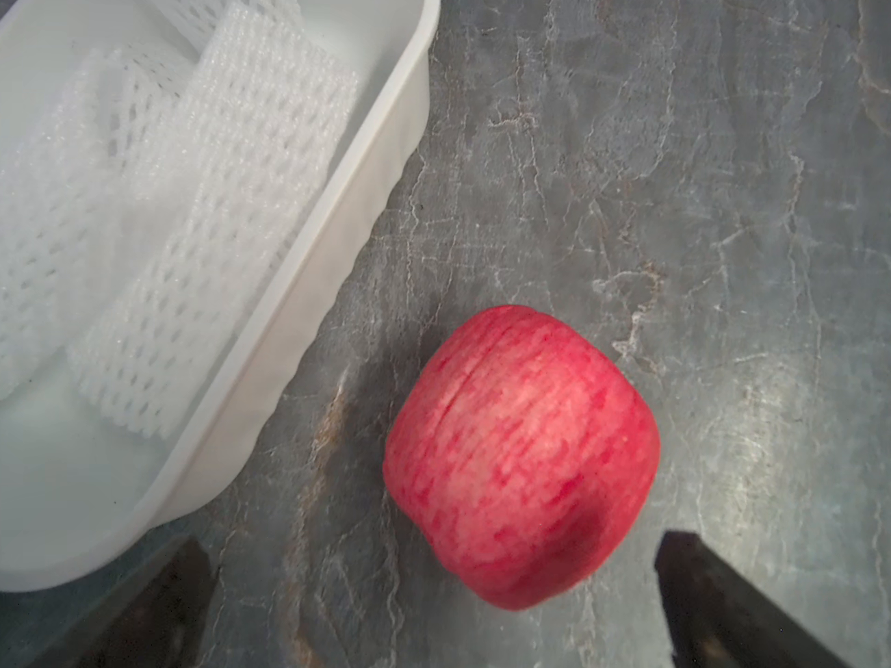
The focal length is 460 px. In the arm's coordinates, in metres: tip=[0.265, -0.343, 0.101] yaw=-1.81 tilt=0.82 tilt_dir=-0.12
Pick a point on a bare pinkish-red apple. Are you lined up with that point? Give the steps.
Bare pinkish-red apple: at (521, 457)
Spot straight below the gripper: (434, 543)
Gap right in the picture ≈ 0.022 m
Gap up in the picture ≈ 0.019 m
Picture right, in the arm's axes = (cos(yaw), sin(yaw)) = (cos(-1.81), sin(-1.81)) = (-0.237, -0.972)
Picture up, in the arm's axes = (-sin(yaw), cos(yaw)) = (0.972, -0.237)
Move = gap right × picture right + gap up × picture up = 0.022 × (-0.237, -0.972) + 0.019 × (0.972, -0.237) = (0.013, -0.026) m
Target = tip + move = (0.265, -0.343) + (0.013, -0.026) = (0.278, -0.369) m
Distance to move = √(0.013² + (-0.026)²) = 0.029 m
Lined up (within 0.02 m)? 0.029 ≥ 0.02, so no
